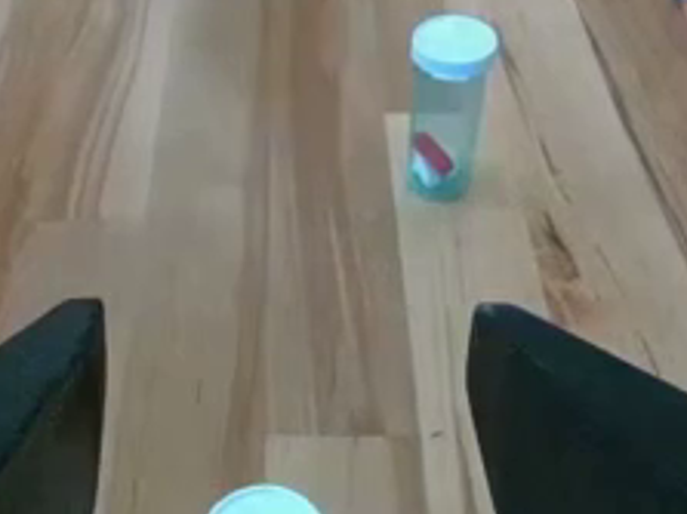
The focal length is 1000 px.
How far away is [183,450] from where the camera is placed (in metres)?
0.286

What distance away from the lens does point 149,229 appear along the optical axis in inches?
13.55

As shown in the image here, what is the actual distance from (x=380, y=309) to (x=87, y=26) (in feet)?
0.657

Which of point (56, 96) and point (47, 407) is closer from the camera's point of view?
point (47, 407)

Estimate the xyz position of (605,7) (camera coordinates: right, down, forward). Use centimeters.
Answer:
(11.1, -10.8, 43.9)

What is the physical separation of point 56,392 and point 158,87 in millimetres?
333

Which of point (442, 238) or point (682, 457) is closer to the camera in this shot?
point (682, 457)

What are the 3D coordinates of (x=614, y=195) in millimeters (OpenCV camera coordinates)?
(93, -22, 362)

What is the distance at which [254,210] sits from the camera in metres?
0.351

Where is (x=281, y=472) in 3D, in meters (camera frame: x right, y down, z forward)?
(-0.018, 0.060, 0.283)

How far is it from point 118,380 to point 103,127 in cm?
12.0

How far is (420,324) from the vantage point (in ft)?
1.048

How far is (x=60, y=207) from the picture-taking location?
1.149 ft

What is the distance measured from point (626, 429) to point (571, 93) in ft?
1.096

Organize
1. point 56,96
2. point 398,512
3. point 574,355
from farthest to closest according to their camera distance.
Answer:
point 56,96
point 398,512
point 574,355

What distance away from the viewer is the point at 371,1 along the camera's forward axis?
0.442 meters

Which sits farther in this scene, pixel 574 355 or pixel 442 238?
pixel 442 238

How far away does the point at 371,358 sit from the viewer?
31.1 cm

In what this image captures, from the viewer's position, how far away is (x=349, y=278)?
0.331 metres

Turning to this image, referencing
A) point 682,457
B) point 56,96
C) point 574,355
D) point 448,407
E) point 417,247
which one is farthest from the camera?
point 56,96

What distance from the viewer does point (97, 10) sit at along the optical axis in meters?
0.435

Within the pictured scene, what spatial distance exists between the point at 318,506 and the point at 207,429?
0.039m
